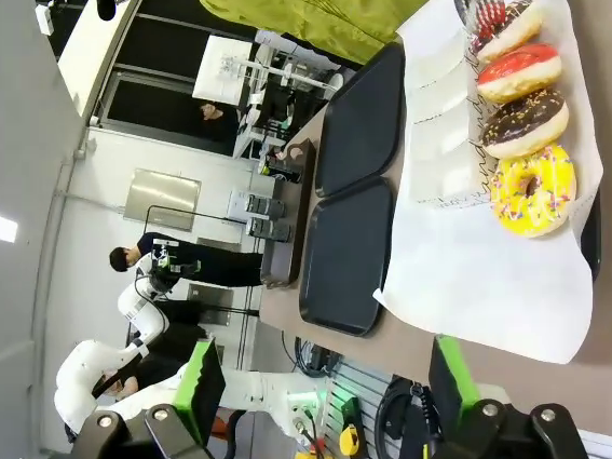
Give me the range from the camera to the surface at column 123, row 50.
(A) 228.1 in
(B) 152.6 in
B
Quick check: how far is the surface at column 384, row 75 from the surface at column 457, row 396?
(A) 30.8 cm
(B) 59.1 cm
B
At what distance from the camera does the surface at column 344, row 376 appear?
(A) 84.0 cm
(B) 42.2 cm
A
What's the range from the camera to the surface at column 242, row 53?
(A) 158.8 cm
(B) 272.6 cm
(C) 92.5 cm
B
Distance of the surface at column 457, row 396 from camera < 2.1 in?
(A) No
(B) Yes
A
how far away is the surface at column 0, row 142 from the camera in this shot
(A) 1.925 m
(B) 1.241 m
A
